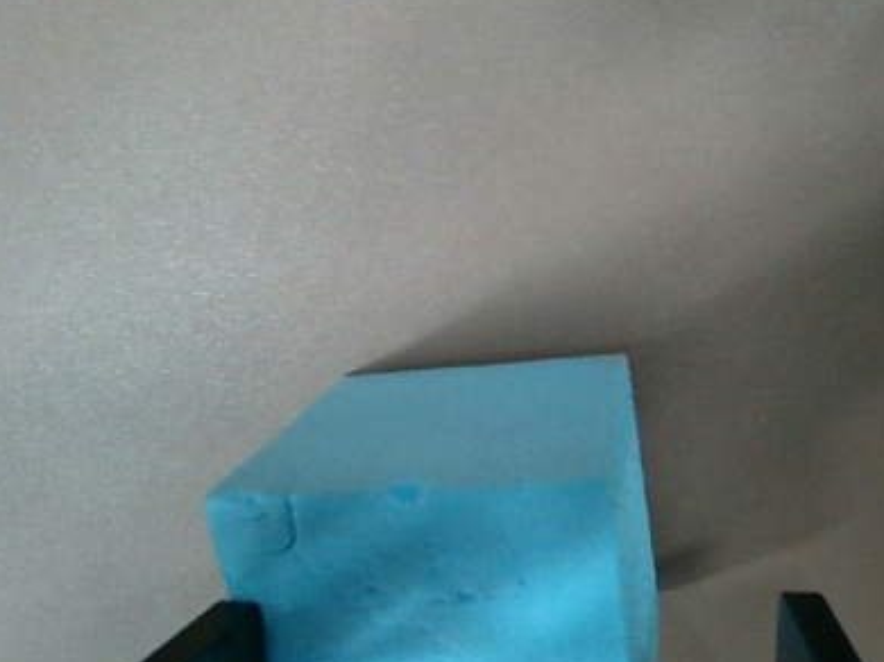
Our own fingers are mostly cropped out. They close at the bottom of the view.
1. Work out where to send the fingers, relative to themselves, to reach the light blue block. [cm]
1.0 cm to the left / 3.2 cm up / 3.6 cm back
